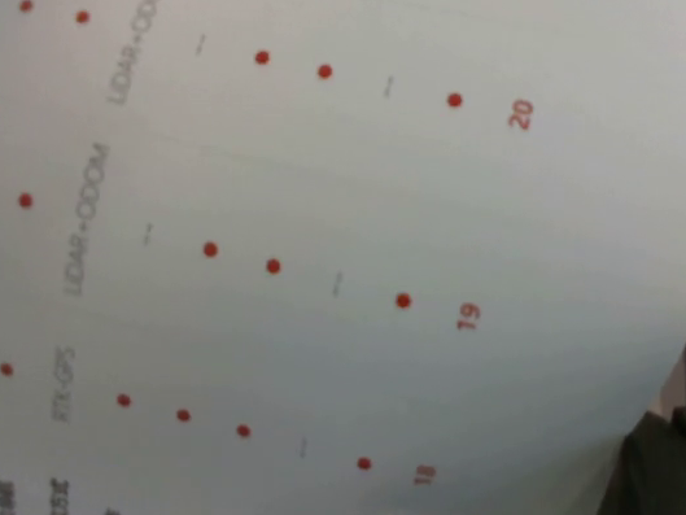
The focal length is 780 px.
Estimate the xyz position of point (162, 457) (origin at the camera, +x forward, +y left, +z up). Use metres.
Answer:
(0.096, 0.022, -0.024)

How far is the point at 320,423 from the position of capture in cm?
9.4

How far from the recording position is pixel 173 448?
0.096 meters

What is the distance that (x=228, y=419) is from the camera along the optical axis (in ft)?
0.310

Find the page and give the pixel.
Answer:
[332,208]

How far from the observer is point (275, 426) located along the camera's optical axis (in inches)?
3.72

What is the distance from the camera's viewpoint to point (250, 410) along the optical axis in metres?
0.094

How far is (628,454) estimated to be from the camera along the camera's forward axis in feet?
0.299

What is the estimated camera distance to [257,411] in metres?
0.094

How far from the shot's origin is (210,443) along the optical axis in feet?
0.313
